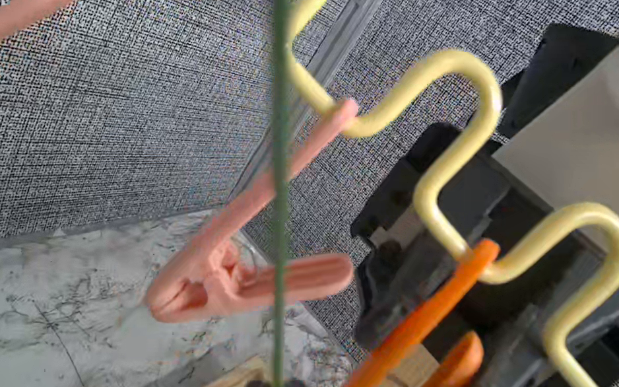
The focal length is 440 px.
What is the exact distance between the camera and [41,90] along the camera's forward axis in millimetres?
425

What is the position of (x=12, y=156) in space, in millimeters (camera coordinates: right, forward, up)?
(-323, 446, 38)

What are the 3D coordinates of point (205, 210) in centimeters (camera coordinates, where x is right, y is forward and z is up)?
(-18.7, 77.3, -2.6)

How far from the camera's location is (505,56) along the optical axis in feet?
2.154

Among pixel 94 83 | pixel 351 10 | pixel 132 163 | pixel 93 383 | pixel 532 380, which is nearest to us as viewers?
pixel 532 380

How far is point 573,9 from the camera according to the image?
2.023 ft

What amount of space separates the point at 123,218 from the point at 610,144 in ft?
2.012

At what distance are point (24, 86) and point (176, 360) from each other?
327 millimetres

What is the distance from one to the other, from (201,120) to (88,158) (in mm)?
177

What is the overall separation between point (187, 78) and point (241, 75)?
4.15 inches

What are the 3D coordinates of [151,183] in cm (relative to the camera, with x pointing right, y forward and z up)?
(-24.1, 64.8, 1.6)

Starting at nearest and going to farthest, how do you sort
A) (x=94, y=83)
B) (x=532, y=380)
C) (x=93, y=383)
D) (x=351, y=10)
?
(x=532, y=380)
(x=93, y=383)
(x=94, y=83)
(x=351, y=10)

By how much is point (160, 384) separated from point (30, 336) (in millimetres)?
140

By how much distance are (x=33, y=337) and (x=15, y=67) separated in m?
0.249

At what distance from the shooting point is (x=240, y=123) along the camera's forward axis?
2.404 feet

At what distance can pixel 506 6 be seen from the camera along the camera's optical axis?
650 millimetres

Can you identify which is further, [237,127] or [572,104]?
[237,127]

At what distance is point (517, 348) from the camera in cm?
14.5

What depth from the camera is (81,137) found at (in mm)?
502

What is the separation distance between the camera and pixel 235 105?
0.689 meters

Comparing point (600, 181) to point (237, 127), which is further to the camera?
point (237, 127)

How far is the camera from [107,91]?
0.487m

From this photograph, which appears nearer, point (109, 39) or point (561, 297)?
point (561, 297)
